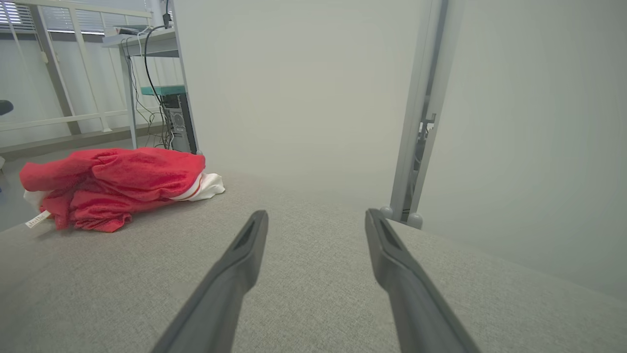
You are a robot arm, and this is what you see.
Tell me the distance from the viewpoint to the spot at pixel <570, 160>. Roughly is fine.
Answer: 43 cm
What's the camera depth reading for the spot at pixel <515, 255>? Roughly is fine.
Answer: 55 cm
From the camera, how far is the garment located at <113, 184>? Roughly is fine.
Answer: 33 cm
